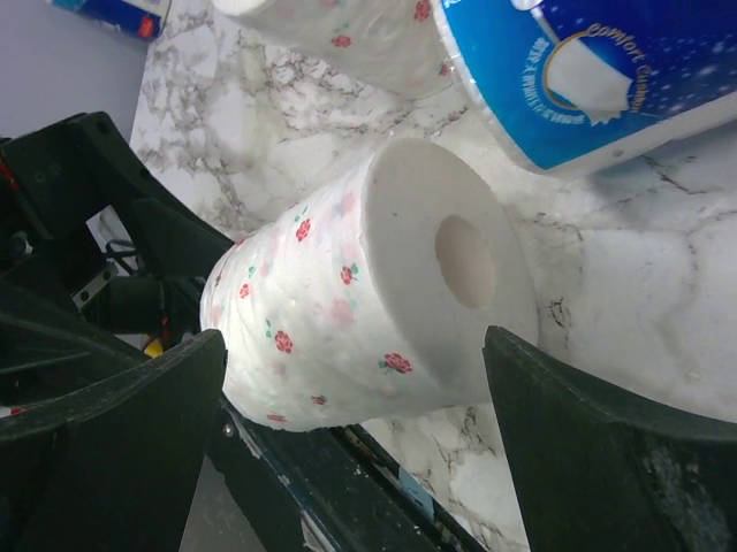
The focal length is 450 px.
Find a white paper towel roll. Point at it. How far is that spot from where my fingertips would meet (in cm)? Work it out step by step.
Where the fingertips would meet: at (353, 338), depth ≈ 14.9 cm
White paper towel roll: at (354, 309), depth ≈ 13.7 cm
Ahead = object depth - fingertip depth = 13.7 - 14.9 = -1.2 cm
Right of the fingertips ≈ 0.1 cm
Down from the fingertips ≈ -1.0 cm
Straight-line distance = √(ahead² + right² + down²) = √((-1.2)² + 0.1² + (-1.0)²) = 1.6 cm
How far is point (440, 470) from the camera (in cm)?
24.4
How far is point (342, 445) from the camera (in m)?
0.302
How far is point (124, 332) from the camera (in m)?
0.461
